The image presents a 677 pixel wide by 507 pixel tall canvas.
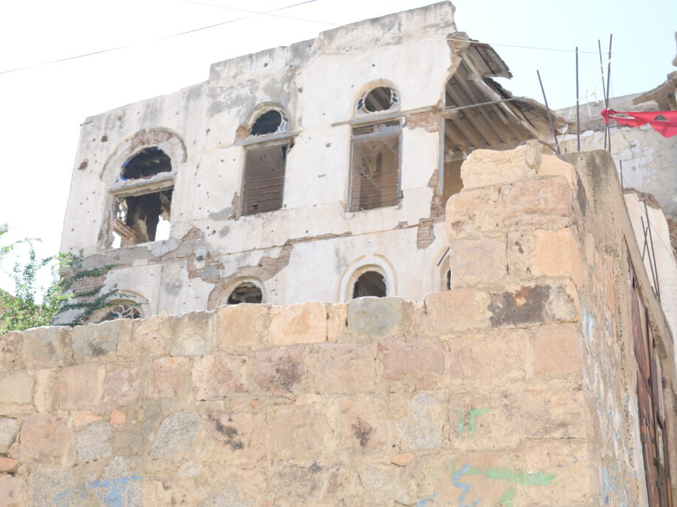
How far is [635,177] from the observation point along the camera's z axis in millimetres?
17430

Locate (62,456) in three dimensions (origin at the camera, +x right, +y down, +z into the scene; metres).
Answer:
(-1.63, 1.20, 5.06)

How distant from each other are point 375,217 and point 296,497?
10900 mm

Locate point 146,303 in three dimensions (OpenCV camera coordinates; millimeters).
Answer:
(-3758, 972, 16779)

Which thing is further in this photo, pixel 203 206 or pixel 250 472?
pixel 203 206

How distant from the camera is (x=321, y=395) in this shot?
15.0ft

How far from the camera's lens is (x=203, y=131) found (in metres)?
17.9

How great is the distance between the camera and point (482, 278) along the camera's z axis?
4394 millimetres

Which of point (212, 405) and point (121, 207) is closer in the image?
point (212, 405)

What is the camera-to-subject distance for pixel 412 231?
14.7m

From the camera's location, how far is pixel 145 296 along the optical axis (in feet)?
55.2

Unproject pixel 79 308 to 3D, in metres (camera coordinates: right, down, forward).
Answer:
(-5.10, 1.08, 16.92)

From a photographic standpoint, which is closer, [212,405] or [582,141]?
[212,405]

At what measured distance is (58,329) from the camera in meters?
5.39

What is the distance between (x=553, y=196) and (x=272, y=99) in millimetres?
13509

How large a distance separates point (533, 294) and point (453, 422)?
2.45 ft

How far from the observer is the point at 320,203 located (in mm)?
15802

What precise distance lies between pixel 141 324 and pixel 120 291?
12.4 meters

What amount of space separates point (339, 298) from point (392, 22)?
559 cm

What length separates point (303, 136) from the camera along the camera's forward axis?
16.7m

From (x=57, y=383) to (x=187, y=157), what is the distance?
1294cm
